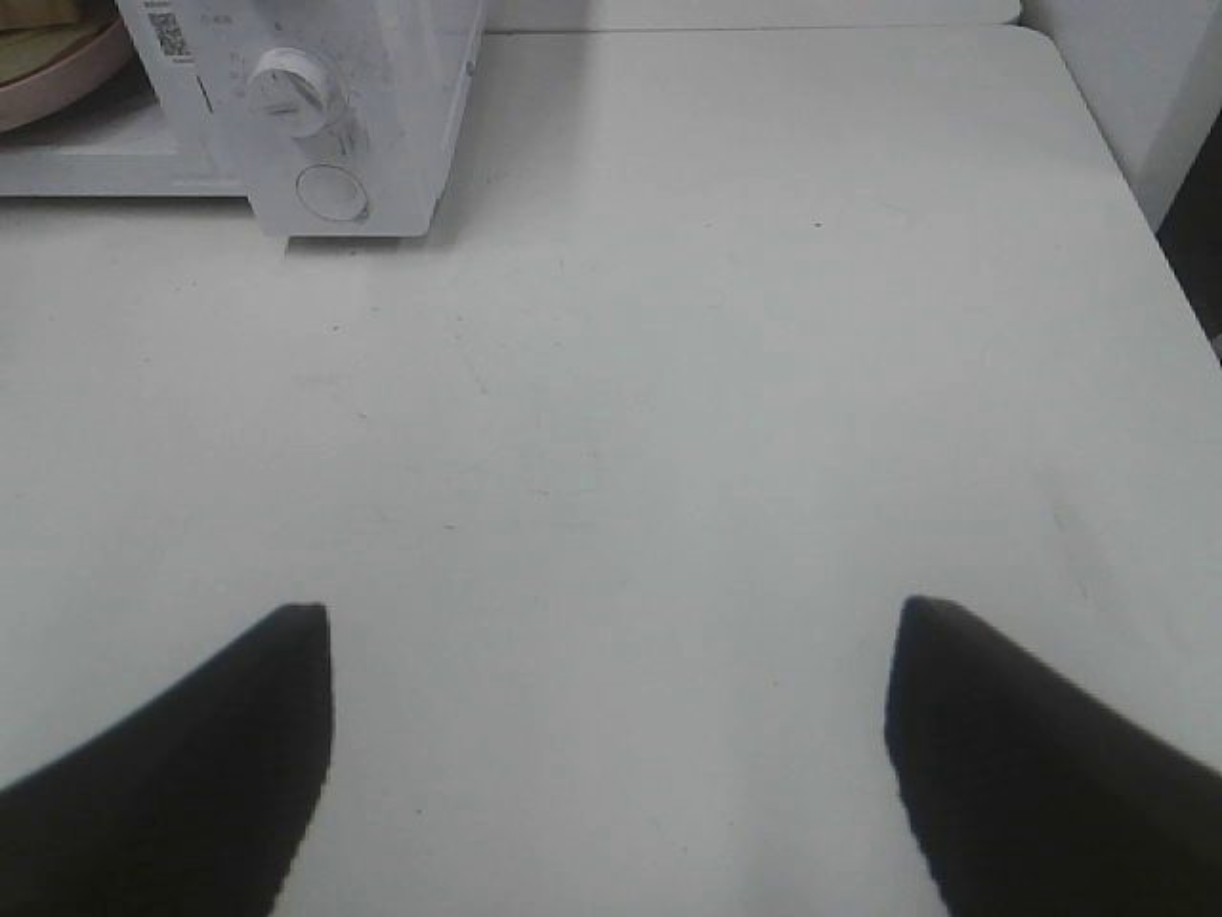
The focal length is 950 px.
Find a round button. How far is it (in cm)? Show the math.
Location: (329, 191)
Edges: (296, 193), (365, 193)
Size in pixels = 365 − 296 = 69 px
Actual size ≈ 3.6 cm
Depth = focal length × actual size ÷ size in pixels = 950 × 3.6 ÷ 69 = 49.6 cm
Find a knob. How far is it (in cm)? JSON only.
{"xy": [291, 86], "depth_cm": 43.8}
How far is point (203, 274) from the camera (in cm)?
54.1
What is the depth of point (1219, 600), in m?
0.392
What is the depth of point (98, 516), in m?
0.436
